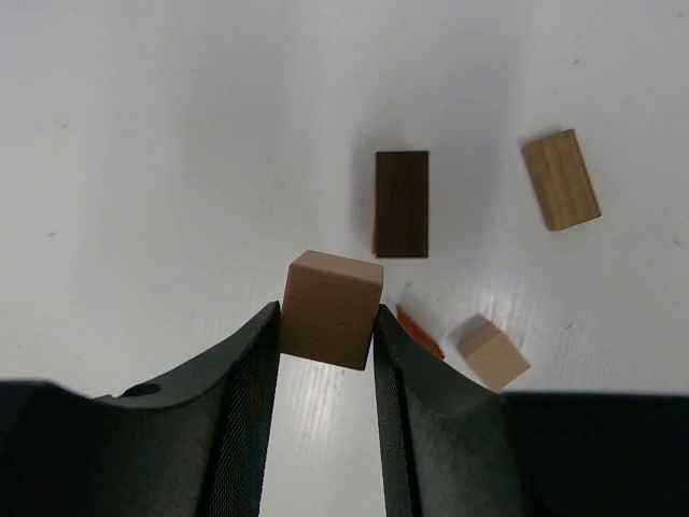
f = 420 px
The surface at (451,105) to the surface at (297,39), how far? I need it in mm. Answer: It's about 116 millimeters.
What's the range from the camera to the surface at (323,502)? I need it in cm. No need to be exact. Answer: Its depth is about 31 centimeters.
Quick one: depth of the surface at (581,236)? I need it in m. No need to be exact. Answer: I'd estimate 0.28 meters.
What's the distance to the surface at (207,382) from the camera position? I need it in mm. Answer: Its depth is about 79 millimeters.
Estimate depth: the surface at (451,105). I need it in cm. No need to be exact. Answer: About 28 centimeters from the camera.
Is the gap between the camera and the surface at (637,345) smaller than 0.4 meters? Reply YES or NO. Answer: YES.
